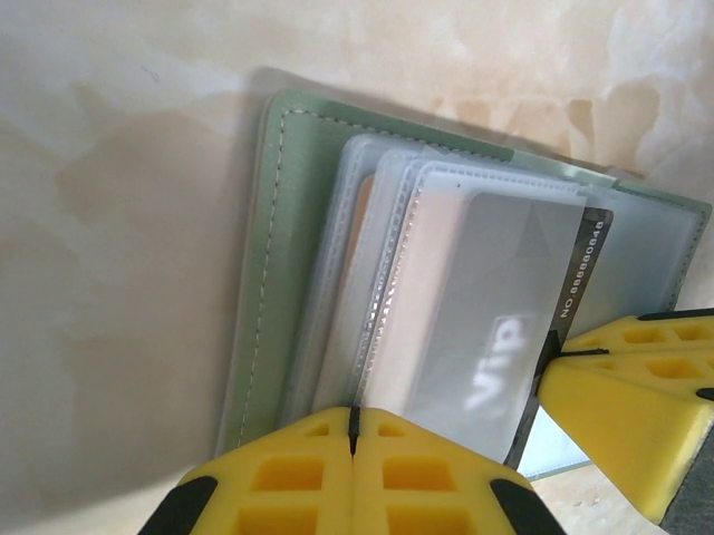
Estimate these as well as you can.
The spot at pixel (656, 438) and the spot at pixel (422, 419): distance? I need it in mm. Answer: ~53 mm.
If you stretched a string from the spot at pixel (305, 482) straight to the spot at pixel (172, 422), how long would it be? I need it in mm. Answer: ~30 mm.
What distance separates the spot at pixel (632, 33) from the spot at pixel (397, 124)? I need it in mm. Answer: ~75 mm.
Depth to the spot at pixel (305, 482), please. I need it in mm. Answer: ~72 mm.
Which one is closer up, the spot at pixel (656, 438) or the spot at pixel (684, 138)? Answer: The spot at pixel (656, 438).
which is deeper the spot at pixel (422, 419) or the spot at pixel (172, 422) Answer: The spot at pixel (422, 419).
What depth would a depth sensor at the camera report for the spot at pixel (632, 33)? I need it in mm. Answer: ~111 mm.
